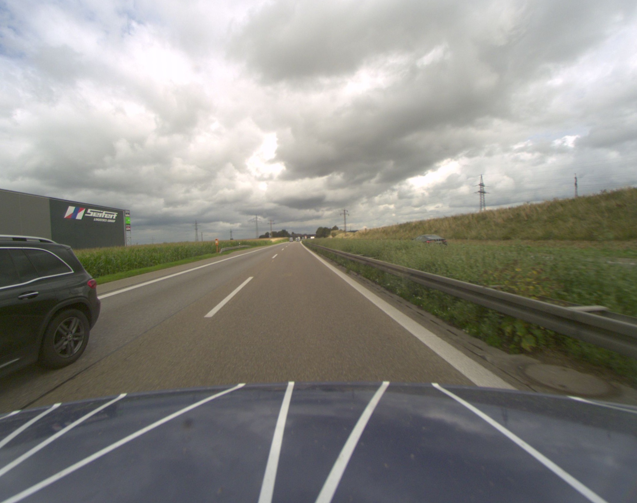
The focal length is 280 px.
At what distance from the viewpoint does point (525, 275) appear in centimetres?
501

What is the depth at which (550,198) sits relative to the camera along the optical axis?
33.8m

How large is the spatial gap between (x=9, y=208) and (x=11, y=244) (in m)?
7.38

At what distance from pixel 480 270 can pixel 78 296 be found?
7.00m

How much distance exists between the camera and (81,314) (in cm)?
376

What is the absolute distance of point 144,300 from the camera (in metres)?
7.77

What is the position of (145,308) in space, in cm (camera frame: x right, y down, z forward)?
(-447, 147, 684)

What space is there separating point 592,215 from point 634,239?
6.01m

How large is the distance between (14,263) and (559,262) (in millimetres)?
8169

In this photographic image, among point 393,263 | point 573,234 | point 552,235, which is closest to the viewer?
point 393,263

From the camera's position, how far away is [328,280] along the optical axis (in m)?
10.9

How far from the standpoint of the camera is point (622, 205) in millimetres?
24373

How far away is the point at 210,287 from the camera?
980 cm

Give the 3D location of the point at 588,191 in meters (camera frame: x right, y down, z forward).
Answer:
(26.14, -5.97, 30.06)

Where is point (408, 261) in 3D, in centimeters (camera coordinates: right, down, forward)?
(243, 26, 807)

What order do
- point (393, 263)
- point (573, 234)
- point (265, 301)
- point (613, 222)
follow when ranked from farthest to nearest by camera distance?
point (573, 234)
point (613, 222)
point (393, 263)
point (265, 301)

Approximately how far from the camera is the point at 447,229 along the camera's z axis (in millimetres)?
47574

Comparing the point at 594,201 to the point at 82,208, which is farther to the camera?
the point at 82,208

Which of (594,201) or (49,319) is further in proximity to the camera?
(594,201)

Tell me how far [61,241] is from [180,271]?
240ft

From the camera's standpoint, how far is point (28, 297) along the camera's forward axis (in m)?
2.98

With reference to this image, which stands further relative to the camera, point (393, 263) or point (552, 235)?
point (552, 235)

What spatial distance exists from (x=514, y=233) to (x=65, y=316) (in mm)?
37773
